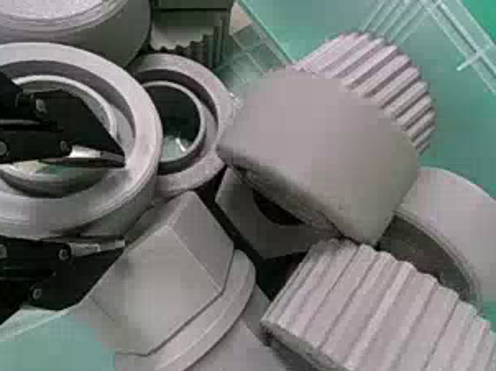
Prompt: Imagine showing someone this image flipped left-to-right; which object would they see farther right, the smooth gray cylinder seen at (x=311, y=143) or the hexagonal nut seen at (x=163, y=283)?
(a) the smooth gray cylinder
(b) the hexagonal nut
Response: b

Prompt: After a horizontal mirror of the image, is the smooth gray cylinder seen at (x=311, y=143) found to the right or left of the hexagonal nut seen at (x=163, y=283)?
(a) left
(b) right
Response: a

Prompt: Rejecting the object shown higher in the frame, which of the smooth gray cylinder seen at (x=311, y=143) or the hexagonal nut seen at (x=163, y=283) would be chosen?
(a) the smooth gray cylinder
(b) the hexagonal nut
Response: b

